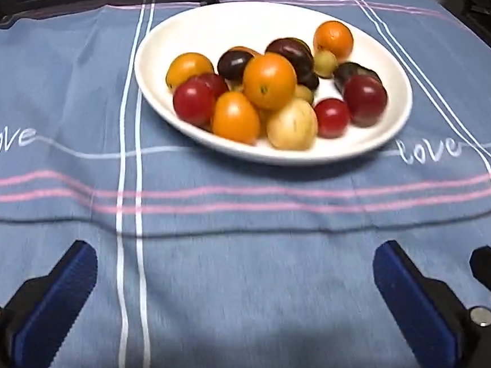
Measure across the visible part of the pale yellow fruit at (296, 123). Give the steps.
Physical size: about 3.6 cm
Opposite edges: (267, 123), (317, 123)
Apparent size = 317 - 267 = 50 px
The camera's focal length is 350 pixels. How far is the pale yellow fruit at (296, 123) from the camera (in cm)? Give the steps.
Depth = focal length * physical size / apparent size = 350 * 3.6 / 50 = 25.2 cm
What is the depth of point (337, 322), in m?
0.179
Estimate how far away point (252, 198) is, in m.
0.239
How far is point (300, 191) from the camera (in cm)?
24.5
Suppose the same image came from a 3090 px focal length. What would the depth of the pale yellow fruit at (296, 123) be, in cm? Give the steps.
Depth = focal length * physical size / apparent size = 3090 * 3.6 / 50 = 222.5 cm
